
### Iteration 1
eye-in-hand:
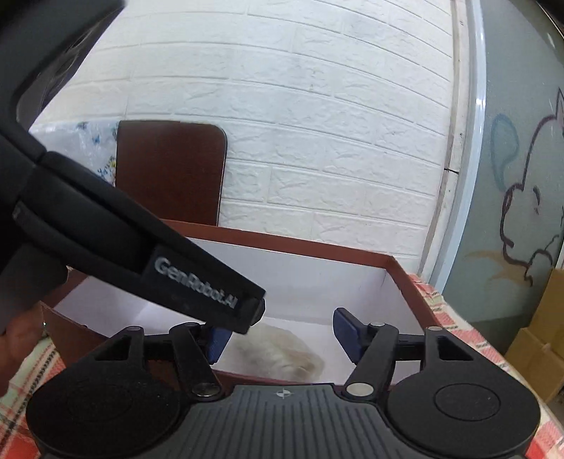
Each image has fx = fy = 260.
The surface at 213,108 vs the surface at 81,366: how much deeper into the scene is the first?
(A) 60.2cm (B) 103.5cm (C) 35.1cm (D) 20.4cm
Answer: C
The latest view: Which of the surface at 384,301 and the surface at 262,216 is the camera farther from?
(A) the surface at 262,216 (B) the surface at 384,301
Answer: A

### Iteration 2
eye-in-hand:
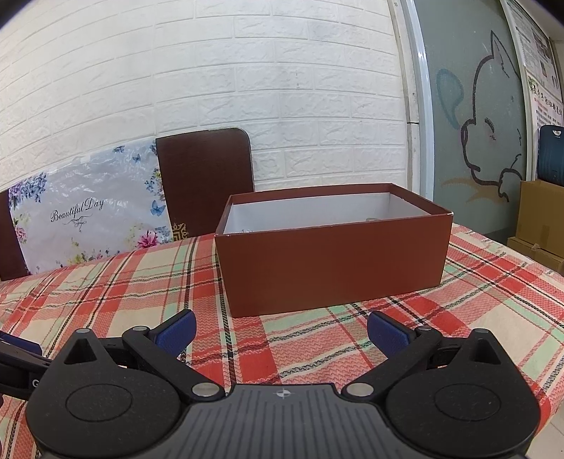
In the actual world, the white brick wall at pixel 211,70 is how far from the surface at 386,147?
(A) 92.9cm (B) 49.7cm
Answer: B
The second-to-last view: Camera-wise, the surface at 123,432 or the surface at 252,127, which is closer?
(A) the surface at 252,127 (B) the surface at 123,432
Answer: B
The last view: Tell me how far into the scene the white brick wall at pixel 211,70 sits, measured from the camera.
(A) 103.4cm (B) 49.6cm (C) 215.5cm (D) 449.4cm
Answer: B
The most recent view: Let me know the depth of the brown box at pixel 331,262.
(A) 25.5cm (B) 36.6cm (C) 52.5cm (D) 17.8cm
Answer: A
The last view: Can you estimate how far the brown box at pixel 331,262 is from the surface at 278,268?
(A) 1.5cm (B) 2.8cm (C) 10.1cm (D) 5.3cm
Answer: D
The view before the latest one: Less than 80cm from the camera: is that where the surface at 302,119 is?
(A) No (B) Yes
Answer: B
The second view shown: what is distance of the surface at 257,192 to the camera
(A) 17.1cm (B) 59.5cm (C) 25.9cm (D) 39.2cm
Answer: D
